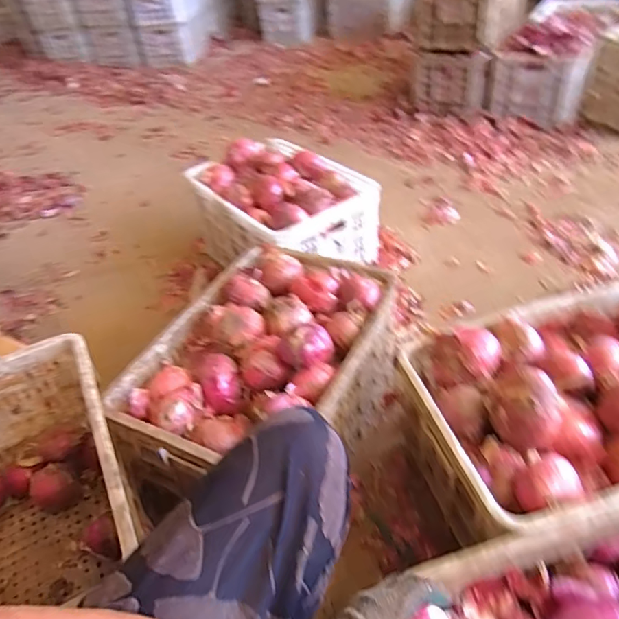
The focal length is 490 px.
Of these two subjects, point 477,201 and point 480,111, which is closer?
point 477,201

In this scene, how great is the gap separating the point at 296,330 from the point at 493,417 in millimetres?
338

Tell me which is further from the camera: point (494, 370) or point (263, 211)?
point (263, 211)

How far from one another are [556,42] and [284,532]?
2225mm

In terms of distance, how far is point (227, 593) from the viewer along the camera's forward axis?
1.405 ft

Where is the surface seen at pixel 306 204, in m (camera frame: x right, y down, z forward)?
(-0.008, -0.259, 1.215)

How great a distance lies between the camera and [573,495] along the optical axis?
624mm

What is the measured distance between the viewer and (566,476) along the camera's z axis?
0.639 m

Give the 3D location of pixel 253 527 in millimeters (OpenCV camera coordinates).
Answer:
(-51, 199, 448)

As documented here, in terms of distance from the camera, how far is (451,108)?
2.222 meters

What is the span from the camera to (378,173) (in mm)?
1918

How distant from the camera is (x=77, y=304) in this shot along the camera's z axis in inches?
59.53

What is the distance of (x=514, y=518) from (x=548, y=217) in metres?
1.210

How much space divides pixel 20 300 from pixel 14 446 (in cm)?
65.3

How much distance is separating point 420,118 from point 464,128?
23.4cm

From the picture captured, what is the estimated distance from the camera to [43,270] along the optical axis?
1647 mm

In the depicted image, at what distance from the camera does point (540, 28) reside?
2.055 m

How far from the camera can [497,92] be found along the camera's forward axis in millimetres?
2076

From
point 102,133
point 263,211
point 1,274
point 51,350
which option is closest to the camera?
point 51,350

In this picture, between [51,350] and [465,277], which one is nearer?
[51,350]

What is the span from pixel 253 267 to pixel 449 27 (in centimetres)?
171.3

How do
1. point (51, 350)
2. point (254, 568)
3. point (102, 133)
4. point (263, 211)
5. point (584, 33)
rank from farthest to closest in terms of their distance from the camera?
1. point (102, 133)
2. point (584, 33)
3. point (263, 211)
4. point (51, 350)
5. point (254, 568)

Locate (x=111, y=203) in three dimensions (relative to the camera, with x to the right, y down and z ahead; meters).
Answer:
(-0.816, -0.437, 2.026)
